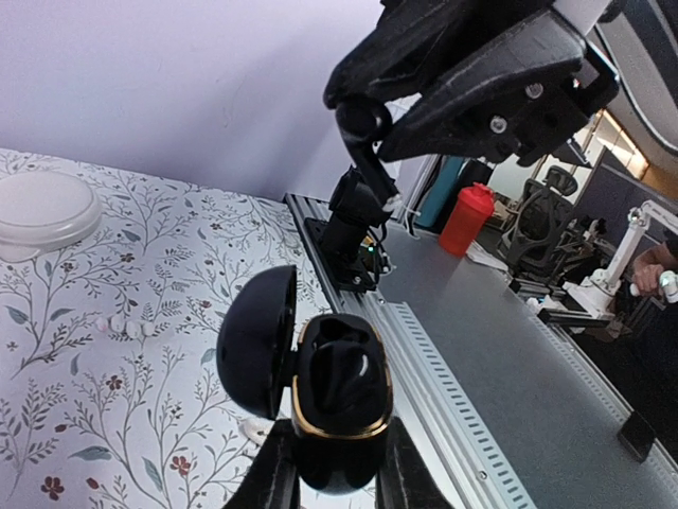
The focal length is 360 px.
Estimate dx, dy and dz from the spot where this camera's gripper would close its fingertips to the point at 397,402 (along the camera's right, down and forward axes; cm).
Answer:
(6.4, 10.7, 25.7)

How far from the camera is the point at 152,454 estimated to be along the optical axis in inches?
8.19

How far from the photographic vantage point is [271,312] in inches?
3.32

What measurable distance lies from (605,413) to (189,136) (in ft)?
2.935

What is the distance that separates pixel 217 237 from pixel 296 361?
0.448m

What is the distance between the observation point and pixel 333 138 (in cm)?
70.9

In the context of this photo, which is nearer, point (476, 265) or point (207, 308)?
point (207, 308)

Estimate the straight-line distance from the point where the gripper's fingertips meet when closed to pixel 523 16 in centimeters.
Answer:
14.6

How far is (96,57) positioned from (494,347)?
82.5 cm

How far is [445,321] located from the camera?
531 millimetres

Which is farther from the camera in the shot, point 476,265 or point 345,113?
point 476,265

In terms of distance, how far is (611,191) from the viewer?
2642 millimetres

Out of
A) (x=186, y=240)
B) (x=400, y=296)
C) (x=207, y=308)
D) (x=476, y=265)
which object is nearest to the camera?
(x=207, y=308)

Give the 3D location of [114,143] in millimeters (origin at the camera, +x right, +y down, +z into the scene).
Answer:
(-407, -196, 562)

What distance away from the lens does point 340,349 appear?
77mm

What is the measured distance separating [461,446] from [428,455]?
0.148 ft

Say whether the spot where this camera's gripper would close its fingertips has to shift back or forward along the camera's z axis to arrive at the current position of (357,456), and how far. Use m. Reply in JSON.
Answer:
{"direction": "back", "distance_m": 0.027}

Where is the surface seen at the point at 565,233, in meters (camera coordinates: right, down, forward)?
(1.845, -0.129, 2.509)

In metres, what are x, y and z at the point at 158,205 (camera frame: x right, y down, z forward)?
(-0.271, -0.068, 0.505)

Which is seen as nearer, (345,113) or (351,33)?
(345,113)

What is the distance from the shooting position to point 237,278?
1.428 ft

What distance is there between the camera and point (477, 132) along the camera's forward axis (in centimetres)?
12.6

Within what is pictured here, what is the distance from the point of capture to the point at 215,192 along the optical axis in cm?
62.5

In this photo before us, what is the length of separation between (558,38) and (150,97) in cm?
64.3

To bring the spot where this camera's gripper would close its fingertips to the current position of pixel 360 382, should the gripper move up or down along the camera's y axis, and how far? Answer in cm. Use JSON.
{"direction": "up", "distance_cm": 2.4}

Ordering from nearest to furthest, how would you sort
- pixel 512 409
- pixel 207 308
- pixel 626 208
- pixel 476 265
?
1. pixel 207 308
2. pixel 512 409
3. pixel 476 265
4. pixel 626 208

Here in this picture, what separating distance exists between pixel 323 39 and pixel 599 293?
0.928 m
